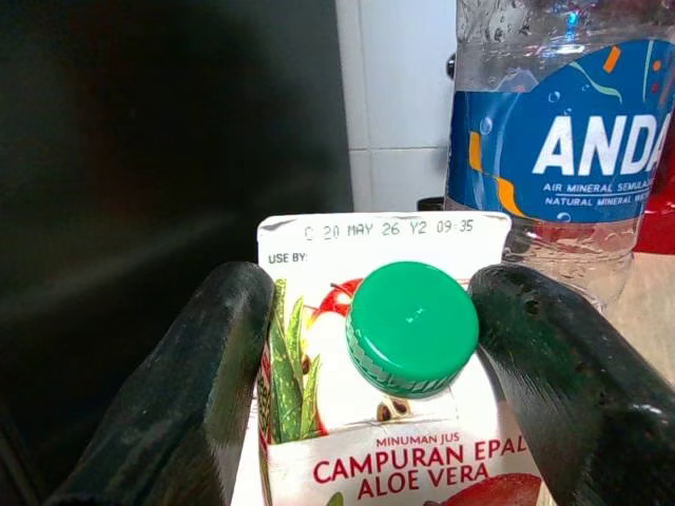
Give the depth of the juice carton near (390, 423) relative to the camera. 91 millimetres
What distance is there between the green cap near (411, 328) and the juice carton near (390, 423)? 21 millimetres
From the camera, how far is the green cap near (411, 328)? 89 millimetres
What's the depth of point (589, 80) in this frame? 105 millimetres
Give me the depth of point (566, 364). 65 millimetres
